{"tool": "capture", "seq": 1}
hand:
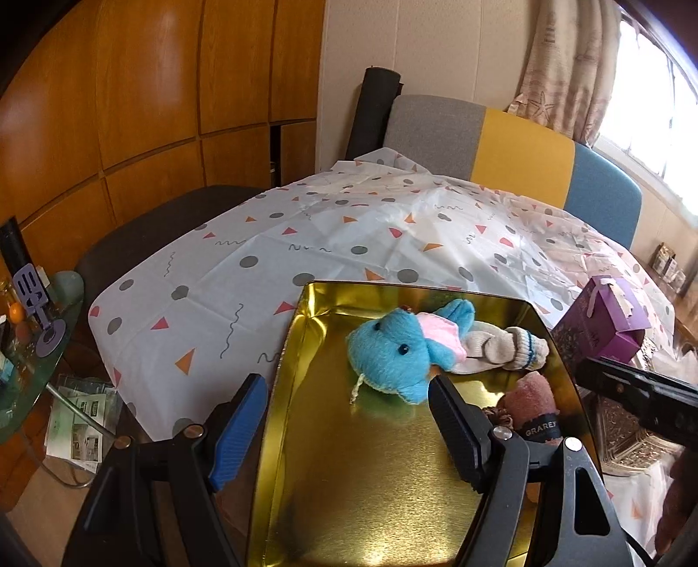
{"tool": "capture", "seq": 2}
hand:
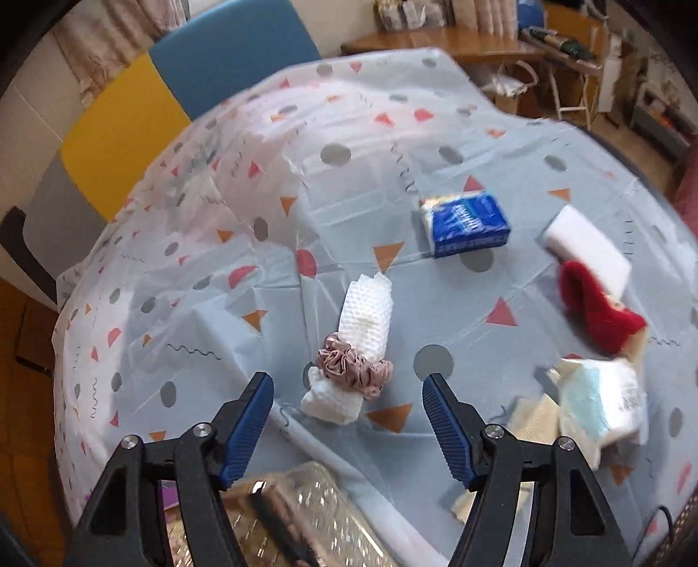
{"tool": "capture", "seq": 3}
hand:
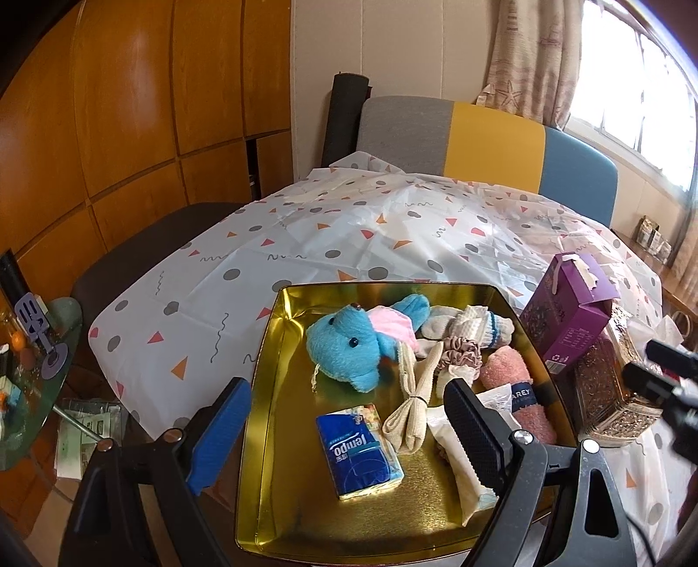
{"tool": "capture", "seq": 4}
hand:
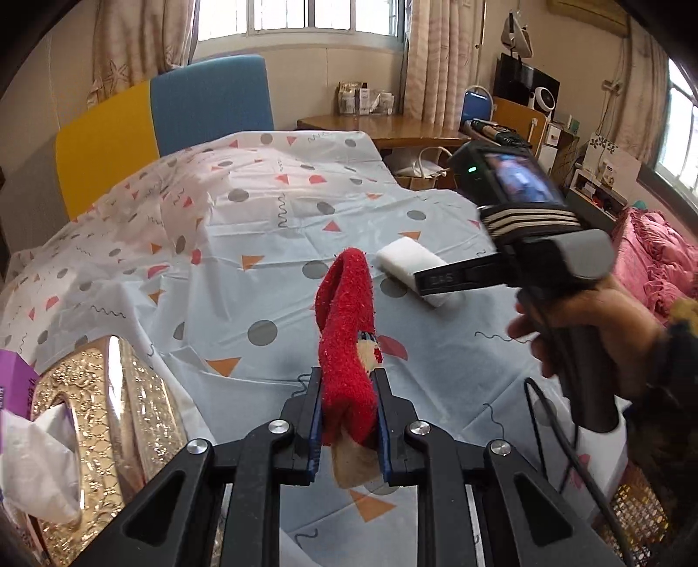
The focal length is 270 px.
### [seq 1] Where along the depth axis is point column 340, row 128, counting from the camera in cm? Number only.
121.2

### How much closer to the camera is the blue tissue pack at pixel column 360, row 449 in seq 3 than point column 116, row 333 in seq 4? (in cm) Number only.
5.3

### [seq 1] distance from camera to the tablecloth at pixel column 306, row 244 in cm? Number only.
42.9

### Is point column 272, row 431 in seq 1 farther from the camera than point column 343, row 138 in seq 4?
nope

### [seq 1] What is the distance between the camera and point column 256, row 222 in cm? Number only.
50.1

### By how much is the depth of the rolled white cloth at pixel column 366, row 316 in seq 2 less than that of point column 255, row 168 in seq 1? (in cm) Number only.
83.6

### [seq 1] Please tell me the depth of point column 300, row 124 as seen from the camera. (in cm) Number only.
111.4

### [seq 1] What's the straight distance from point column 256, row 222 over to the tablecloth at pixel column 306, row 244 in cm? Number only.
15.1

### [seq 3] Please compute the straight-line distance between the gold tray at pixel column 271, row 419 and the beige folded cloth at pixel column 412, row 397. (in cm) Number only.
13.2

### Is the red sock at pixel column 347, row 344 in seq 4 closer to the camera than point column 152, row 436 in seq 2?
yep

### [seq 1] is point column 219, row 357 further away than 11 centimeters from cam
yep

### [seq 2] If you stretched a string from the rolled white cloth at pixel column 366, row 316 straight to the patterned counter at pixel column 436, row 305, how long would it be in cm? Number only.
6.3

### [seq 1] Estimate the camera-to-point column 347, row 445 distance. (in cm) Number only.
19.7

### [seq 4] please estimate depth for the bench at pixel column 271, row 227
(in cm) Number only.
34.4

